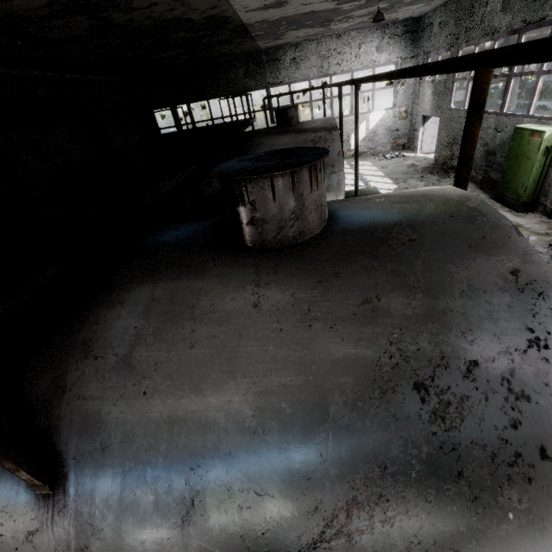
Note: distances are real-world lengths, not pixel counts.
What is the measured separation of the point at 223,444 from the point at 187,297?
805 mm

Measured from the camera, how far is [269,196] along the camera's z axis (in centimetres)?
161

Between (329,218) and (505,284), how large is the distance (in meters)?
1.07

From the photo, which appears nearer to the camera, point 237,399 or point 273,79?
point 237,399

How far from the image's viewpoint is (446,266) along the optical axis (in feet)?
4.89

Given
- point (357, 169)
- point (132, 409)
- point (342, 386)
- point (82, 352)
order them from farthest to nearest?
point (357, 169) > point (82, 352) > point (132, 409) > point (342, 386)

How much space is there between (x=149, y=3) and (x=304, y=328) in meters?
9.52

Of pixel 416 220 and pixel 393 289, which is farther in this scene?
pixel 416 220

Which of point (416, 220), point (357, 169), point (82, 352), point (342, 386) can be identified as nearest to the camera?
point (342, 386)

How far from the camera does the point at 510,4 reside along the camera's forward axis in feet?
30.4

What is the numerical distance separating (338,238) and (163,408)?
1.38 metres

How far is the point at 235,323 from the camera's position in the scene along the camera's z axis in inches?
59.6

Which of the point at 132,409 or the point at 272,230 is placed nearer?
the point at 132,409

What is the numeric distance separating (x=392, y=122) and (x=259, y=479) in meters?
21.8

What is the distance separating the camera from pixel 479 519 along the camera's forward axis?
115 cm

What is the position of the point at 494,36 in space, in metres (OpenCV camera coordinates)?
(8.06, -8.82, 10.17)

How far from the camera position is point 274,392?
4.41 ft

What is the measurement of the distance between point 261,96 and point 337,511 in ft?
88.3

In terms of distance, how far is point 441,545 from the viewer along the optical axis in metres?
1.17

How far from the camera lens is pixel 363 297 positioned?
1468 mm

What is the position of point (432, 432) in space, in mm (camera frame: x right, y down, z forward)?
(682, 682, 1202)

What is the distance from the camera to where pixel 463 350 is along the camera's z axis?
1275mm

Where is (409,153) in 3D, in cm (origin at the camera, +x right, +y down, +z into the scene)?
(879, -811, 1820)
